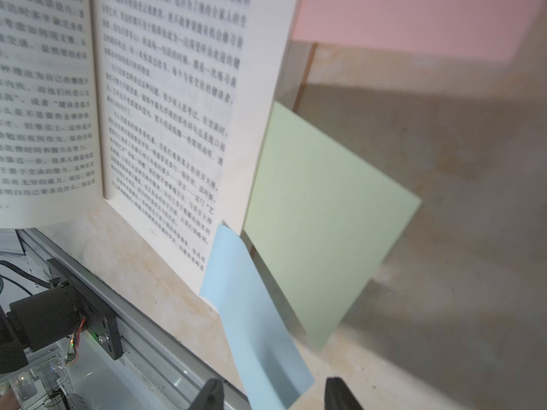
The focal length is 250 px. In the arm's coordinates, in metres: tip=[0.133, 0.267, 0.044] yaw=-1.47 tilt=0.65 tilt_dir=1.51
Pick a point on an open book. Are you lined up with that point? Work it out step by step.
Open book: at (166, 117)
Going straight down, the gripper lands at: (316, 327)
Error right in the picture ≈ -0.084 m
Error up in the picture ≈ 0.087 m
Picture right, in the arm's axes = (cos(yaw), sin(yaw)) = (cos(-1.47), sin(-1.47)) = (0.101, -0.995)
Picture up, in the arm's axes = (-sin(yaw), cos(yaw)) = (0.995, 0.101)
Move = error right × picture right + error up × picture up = -0.084 × (0.101, -0.995) + 0.087 × (0.995, 0.101) = (0.078, 0.092) m
New position = tip + move = (0.133, 0.267) + (0.078, 0.092) = (0.211, 0.359) m
Length of the move = √(0.078² + 0.092²) = 0.121 m
Lined up (within 0.02 m)? 0.121 ≥ 0.02, so no
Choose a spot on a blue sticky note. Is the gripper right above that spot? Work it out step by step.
Blue sticky note: at (248, 311)
Going straight down, the gripper lands at: (316, 327)
Error right in the picture ≈ -0.026 m
Error up in the picture ≈ 0.007 m
Picture right, in the arm's axes = (cos(yaw), sin(yaw)) = (cos(-1.47), sin(-1.47)) = (0.101, -0.995)
Picture up, in the arm's axes = (-sin(yaw), cos(yaw)) = (0.995, 0.101)
Move = error right × picture right + error up × picture up = -0.026 × (0.101, -0.995) + 0.007 × (0.995, 0.101) = (0.004, 0.027) m
New position = tip + move = (0.133, 0.267) + (0.004, 0.027) = (0.137, 0.294) m
Length of the move = √(0.004² + 0.027²) = 0.027 m
Lined up (within 0.02 m)? 0.027 ≥ 0.02, so no
